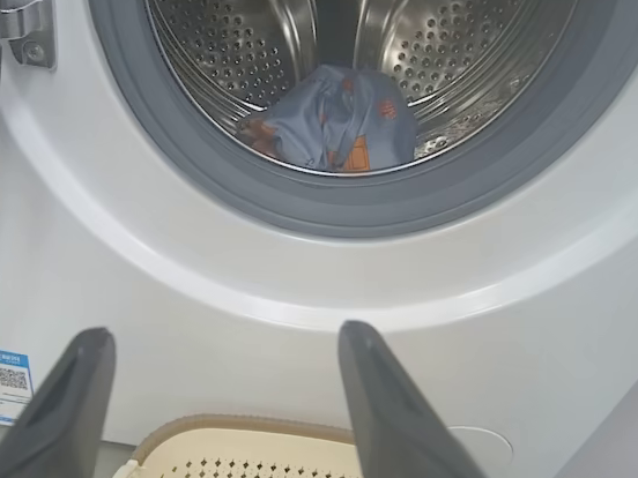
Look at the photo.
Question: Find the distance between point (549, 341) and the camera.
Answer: 46.7 centimeters

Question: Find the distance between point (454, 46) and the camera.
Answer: 67.5 centimeters

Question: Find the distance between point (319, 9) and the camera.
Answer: 64.9 centimeters

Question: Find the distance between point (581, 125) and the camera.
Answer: 38.2 centimeters

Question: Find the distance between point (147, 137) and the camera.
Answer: 37.0 centimeters

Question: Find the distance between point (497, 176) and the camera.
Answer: 40.6 centimeters

